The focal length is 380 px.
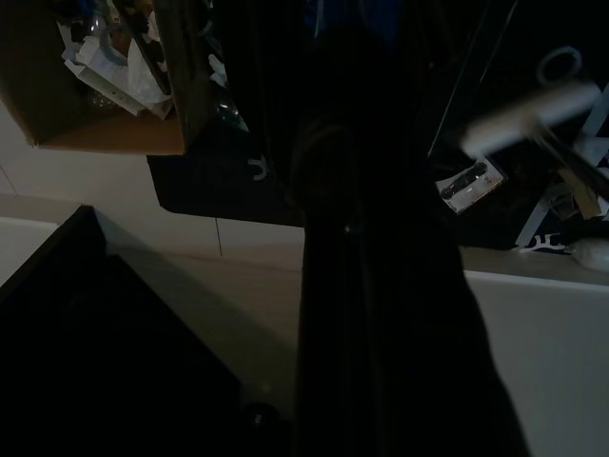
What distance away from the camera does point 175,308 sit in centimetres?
93.1

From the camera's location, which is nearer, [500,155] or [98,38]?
[98,38]

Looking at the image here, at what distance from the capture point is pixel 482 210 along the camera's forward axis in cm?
69.6

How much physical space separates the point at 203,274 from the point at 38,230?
33.3cm

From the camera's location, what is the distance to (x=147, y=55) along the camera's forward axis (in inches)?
18.48

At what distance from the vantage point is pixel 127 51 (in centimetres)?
49.4

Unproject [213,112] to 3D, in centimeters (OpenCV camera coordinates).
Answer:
(-14.9, -18.8, 57.1)

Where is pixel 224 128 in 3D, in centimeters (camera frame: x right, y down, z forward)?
(-14.1, -17.5, 60.7)

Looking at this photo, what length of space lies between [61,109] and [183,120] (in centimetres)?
21.4

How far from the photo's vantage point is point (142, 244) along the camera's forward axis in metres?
0.808

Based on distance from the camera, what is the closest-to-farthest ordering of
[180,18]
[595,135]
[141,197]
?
[180,18] < [595,135] < [141,197]

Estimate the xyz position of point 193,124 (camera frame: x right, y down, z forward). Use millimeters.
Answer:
(-162, -153, 514)

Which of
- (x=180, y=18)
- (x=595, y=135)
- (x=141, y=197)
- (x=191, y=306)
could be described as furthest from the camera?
(x=191, y=306)

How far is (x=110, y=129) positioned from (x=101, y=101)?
6.0 centimetres

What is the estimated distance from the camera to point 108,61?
490 mm

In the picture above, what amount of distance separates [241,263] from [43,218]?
40.2 cm

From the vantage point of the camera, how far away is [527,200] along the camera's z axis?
2.206ft

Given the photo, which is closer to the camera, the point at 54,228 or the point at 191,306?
the point at 54,228

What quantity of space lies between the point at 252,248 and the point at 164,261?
8.36 inches

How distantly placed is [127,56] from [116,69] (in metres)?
0.028

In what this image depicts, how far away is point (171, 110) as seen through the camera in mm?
581

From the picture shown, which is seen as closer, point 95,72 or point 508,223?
point 95,72

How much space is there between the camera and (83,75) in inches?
19.52
